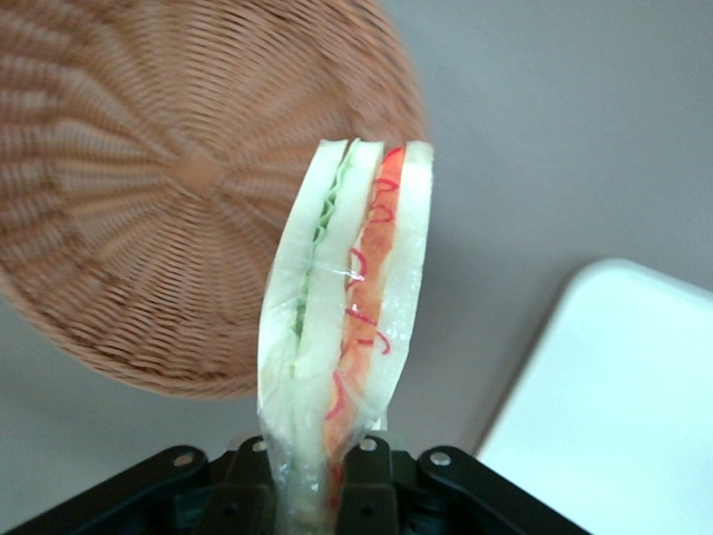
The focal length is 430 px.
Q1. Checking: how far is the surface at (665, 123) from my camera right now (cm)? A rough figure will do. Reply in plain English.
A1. I'd say 28 centimeters.

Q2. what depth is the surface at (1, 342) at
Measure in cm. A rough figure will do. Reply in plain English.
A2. That's 35 centimeters.

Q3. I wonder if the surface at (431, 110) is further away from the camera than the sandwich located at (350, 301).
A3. yep

